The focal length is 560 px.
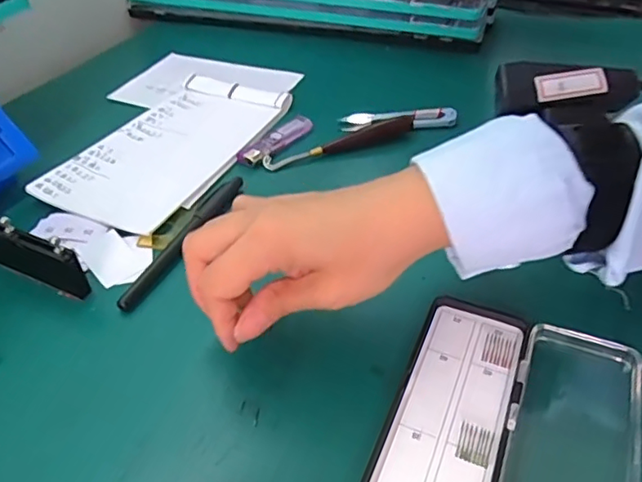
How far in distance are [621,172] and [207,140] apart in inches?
13.40

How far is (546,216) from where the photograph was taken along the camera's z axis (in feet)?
0.84

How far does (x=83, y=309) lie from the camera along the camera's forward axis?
34.6 centimetres

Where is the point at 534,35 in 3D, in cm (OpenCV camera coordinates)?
(25.4, -24.4, 66.2)

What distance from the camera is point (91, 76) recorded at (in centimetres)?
66.5

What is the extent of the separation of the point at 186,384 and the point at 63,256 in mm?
108

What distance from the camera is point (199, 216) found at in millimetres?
395

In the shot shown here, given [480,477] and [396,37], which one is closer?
[480,477]

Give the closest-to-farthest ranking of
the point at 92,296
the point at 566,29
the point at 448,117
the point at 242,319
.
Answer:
the point at 242,319 < the point at 92,296 < the point at 448,117 < the point at 566,29

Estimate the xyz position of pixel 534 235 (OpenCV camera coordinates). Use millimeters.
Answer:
(101, -3, 263)

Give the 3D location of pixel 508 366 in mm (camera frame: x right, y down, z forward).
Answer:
(100, 67, 297)

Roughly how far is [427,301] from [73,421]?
0.20 metres

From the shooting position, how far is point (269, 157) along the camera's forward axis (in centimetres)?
45.6

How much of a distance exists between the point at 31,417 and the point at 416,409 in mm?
200

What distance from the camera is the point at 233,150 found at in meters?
0.49

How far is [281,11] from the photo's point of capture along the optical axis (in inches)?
25.78

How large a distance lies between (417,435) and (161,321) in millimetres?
163

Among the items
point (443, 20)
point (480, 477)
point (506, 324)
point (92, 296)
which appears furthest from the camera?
point (443, 20)

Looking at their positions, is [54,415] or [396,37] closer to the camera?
[54,415]

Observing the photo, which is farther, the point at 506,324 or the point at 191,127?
the point at 191,127

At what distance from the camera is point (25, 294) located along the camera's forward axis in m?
0.35

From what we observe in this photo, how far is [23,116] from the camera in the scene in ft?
2.04

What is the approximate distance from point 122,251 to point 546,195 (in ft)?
0.89
